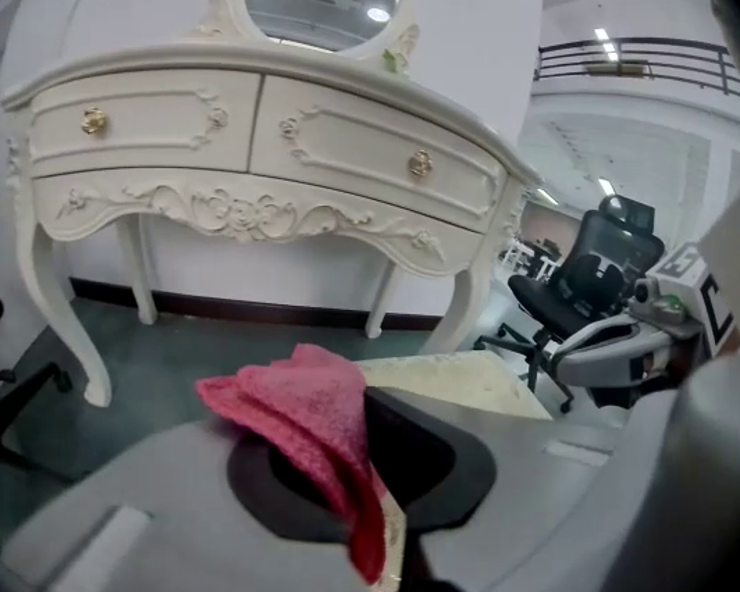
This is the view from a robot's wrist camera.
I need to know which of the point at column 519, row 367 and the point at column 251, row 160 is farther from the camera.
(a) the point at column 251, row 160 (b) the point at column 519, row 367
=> b
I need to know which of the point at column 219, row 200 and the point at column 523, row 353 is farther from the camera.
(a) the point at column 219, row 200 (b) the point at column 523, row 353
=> b
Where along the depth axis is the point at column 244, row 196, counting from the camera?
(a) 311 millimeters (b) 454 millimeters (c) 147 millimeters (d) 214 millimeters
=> d
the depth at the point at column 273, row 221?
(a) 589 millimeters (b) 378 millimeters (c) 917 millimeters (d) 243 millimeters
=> d
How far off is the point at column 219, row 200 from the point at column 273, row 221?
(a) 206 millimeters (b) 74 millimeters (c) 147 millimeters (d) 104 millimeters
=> b
